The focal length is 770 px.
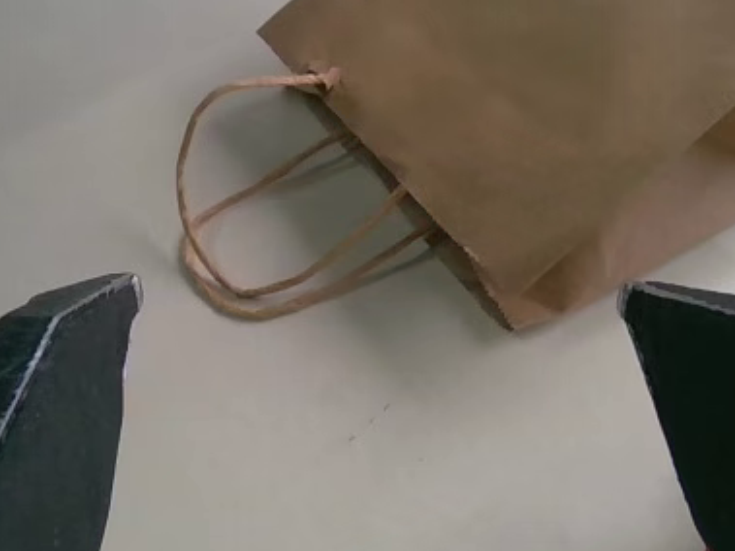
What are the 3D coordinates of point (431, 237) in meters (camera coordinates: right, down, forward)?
(0.027, -0.016, 0.326)

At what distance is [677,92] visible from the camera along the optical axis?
26.1 centimetres

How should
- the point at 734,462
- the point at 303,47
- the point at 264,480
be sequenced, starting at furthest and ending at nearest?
the point at 303,47 > the point at 264,480 > the point at 734,462

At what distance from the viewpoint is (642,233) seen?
30.1 centimetres

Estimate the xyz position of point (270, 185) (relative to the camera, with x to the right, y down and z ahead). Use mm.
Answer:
(-45, -42, 353)

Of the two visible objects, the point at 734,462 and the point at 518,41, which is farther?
the point at 518,41

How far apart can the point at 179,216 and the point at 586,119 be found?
0.594 ft

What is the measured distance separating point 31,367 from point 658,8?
26.9 centimetres

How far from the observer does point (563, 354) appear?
0.941ft

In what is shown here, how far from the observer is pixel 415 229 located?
12.96 inches

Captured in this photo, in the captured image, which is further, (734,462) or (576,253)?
(576,253)

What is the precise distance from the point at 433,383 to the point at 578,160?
0.09 metres

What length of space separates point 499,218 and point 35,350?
0.22 metres

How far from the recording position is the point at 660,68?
26.7 centimetres

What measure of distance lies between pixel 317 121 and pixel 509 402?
0.17 m

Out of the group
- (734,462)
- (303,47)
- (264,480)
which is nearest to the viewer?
(734,462)

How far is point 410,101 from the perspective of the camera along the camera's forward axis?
1.031 feet

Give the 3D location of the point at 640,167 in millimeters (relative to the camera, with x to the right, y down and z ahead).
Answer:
(90, -36, 257)

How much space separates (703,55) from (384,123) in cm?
12.0

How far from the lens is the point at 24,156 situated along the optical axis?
0.38 meters

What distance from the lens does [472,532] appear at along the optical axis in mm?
249

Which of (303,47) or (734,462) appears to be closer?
(734,462)

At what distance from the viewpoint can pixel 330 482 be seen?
0.26 m
